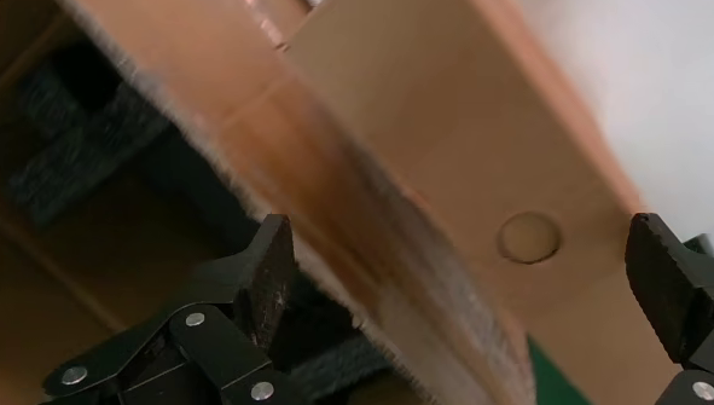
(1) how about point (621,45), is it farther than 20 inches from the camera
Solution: no
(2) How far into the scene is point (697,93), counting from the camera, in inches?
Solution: 14.2 inches
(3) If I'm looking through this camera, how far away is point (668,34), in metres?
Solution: 0.345 metres
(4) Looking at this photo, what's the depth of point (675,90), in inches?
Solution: 14.3 inches
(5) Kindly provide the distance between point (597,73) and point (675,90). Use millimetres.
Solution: 61 millimetres
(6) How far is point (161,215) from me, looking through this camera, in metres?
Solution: 0.506 metres
